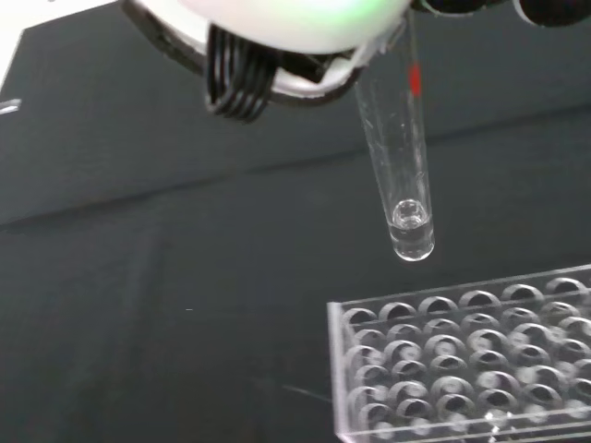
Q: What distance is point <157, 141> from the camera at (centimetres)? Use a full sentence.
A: From where the picture was taken, point <157, 141> is about 59.4 centimetres away.
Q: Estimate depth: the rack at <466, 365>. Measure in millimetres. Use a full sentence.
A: The camera sees the rack at <466, 365> at a depth of 380 millimetres.
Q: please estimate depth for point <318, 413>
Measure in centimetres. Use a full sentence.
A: Point <318, 413> lies at roughly 39.6 centimetres from the camera.
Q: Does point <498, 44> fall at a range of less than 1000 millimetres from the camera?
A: yes
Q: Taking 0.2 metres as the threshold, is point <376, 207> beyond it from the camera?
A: yes
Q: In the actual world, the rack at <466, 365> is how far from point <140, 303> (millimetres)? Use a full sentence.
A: The distance separating the rack at <466, 365> and point <140, 303> is roughly 273 millimetres.
